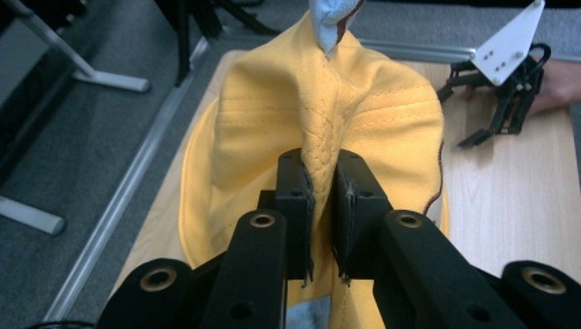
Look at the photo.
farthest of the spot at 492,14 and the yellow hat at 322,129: The spot at 492,14
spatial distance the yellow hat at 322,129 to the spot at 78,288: 137.0 cm
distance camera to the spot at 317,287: 9.7 cm
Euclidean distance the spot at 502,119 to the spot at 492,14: 129.7 cm
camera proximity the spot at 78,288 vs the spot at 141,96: The spot at 78,288
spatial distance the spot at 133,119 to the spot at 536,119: 149.7 cm
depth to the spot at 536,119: 44.1 cm
